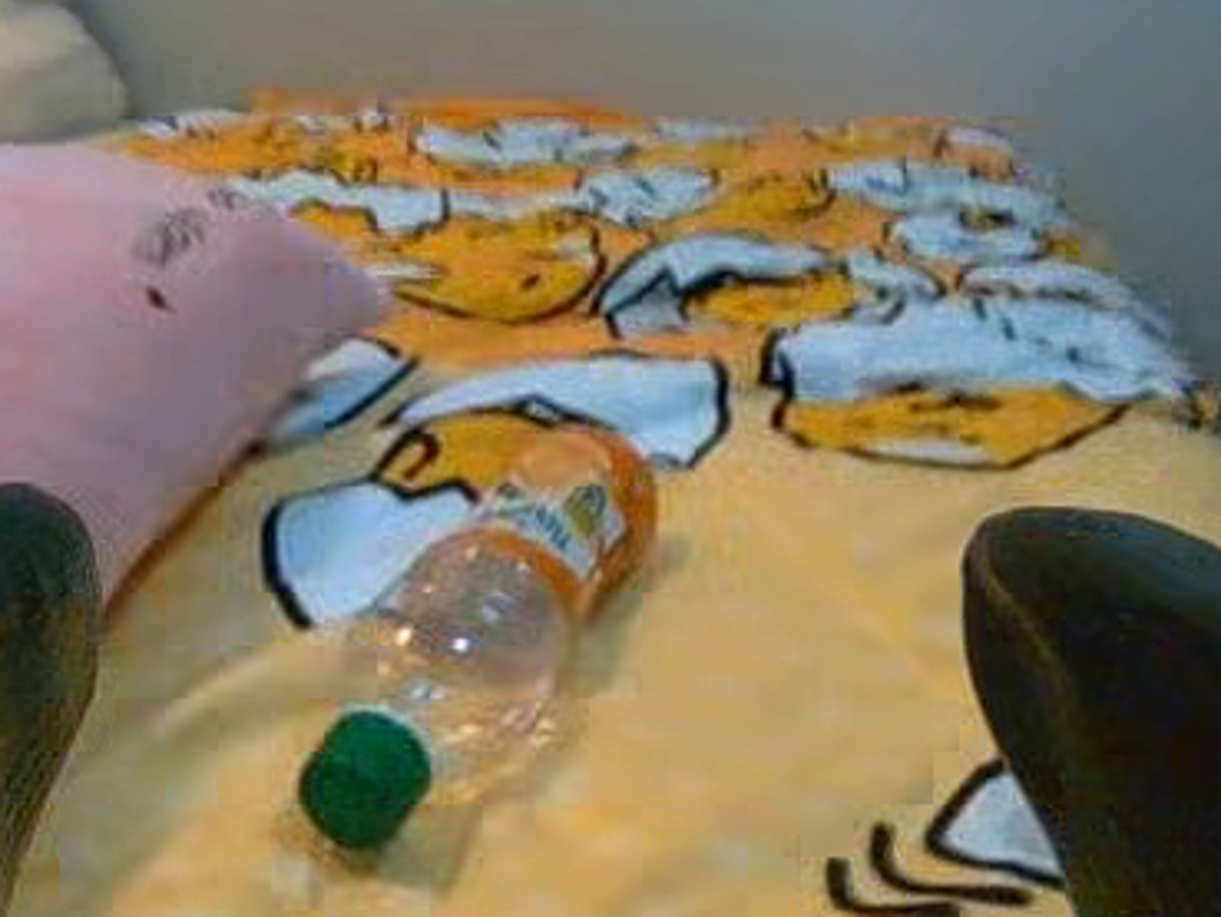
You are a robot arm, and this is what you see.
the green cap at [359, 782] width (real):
0.028 meters.
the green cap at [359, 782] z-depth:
0.337 meters.
